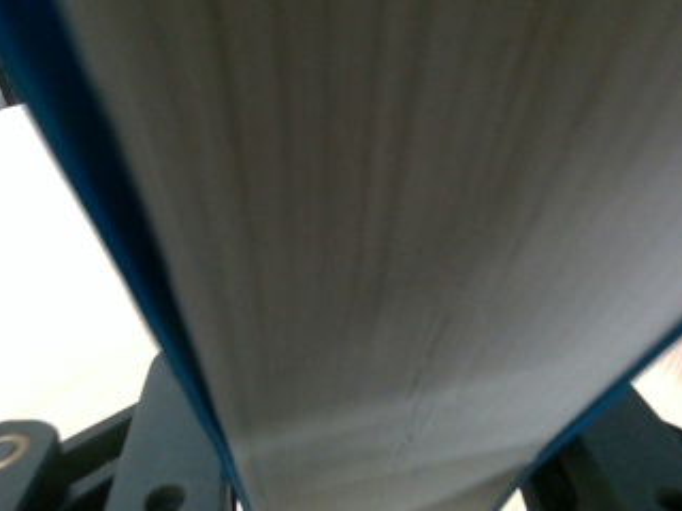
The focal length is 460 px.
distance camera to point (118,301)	29 centimetres
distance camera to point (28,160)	38 centimetres
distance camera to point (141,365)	26 centimetres
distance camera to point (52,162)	38 centimetres
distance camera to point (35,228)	33 centimetres
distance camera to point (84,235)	33 centimetres
